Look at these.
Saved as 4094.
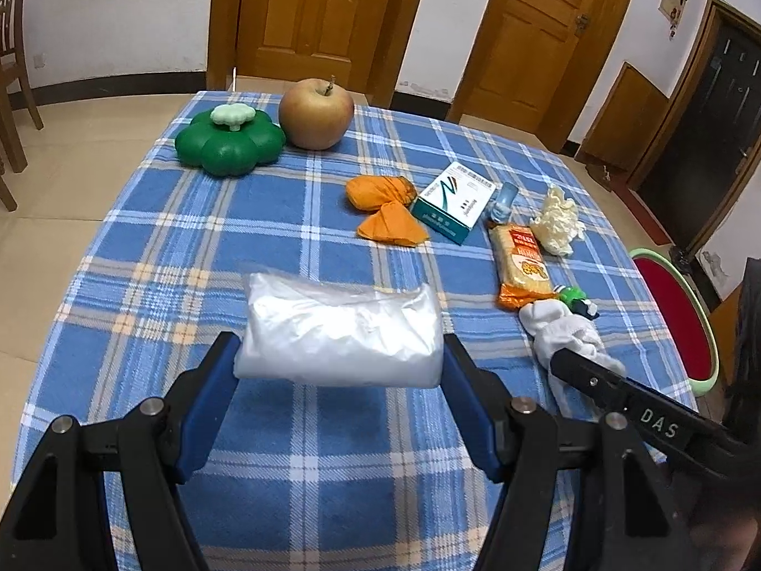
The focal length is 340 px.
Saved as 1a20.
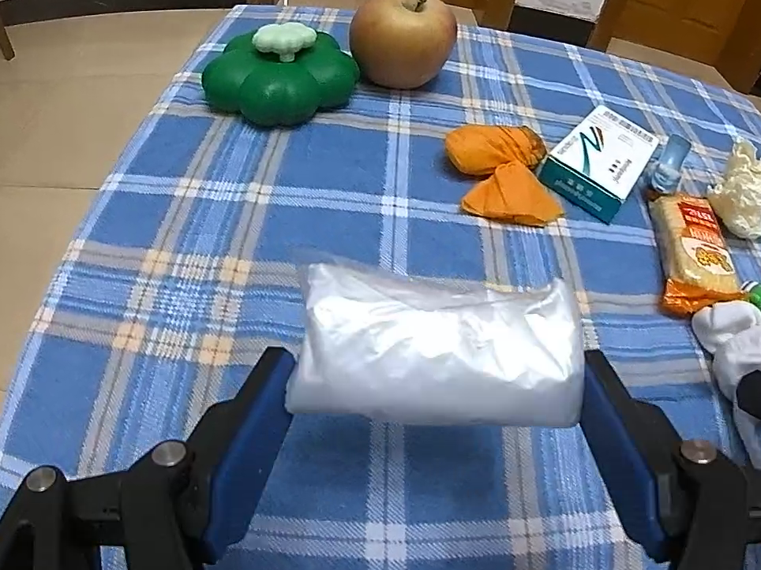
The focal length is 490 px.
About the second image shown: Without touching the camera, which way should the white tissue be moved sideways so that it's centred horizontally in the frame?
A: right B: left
B
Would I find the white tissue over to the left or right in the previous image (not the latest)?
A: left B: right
B
